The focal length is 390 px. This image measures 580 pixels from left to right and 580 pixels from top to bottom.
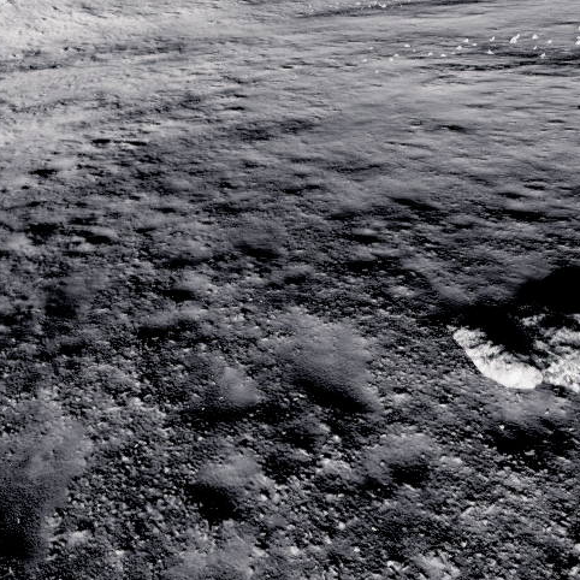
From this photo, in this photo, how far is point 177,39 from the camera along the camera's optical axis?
3373 centimetres

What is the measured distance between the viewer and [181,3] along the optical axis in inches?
1809

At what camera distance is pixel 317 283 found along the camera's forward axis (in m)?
7.57

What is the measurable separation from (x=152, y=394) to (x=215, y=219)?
5.32m

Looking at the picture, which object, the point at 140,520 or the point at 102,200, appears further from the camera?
the point at 102,200

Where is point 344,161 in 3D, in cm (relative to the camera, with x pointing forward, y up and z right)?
(1203, 417, 180)

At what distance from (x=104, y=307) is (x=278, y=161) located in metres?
7.44

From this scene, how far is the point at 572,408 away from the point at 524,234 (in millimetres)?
4330

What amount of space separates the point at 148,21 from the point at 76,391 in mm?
48801

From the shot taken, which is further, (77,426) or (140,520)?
(77,426)

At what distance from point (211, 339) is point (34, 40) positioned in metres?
47.7

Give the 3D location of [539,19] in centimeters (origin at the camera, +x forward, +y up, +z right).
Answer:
(2393, 1863, 1723)

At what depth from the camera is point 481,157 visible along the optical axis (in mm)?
11035

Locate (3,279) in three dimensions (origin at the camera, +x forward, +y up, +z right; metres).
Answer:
(9.26, 0.29, -6.51)

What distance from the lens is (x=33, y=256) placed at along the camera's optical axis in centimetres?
998

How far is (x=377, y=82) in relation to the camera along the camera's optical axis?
18109 mm

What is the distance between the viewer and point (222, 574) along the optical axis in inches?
166

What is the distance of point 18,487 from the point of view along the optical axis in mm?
5254

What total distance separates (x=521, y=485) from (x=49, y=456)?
586 cm

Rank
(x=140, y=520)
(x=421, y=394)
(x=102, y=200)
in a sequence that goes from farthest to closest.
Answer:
(x=102, y=200) > (x=421, y=394) > (x=140, y=520)

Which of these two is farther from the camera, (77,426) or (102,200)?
(102,200)

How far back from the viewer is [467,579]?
382 cm

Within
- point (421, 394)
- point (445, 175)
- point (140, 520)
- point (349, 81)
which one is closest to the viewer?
point (140, 520)
